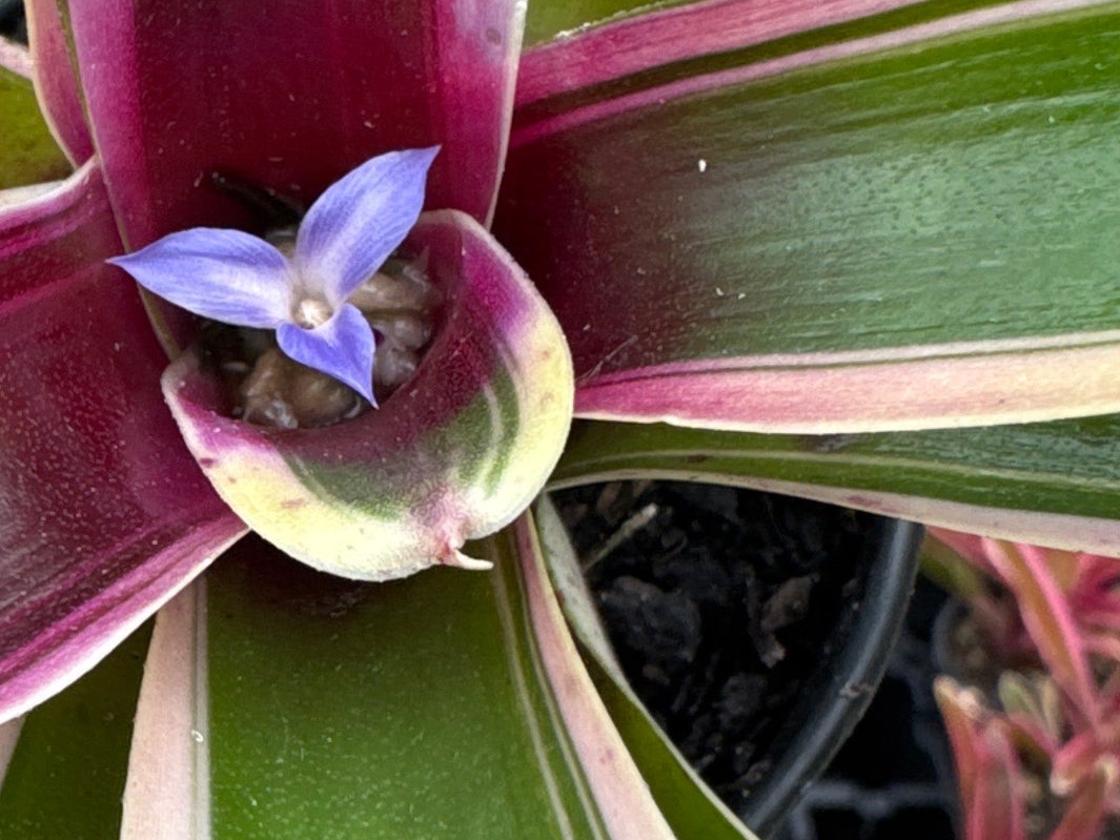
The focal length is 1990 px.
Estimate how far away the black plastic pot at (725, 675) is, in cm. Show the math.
Edge pixels: (568, 533), (923, 533)
Actual size ≈ 4.2 cm
Size in pixels = 923 - 568 = 355 px
Depth = focal length · actual size / size in pixels = 1990 · 4.2 / 355 = 23.5 cm
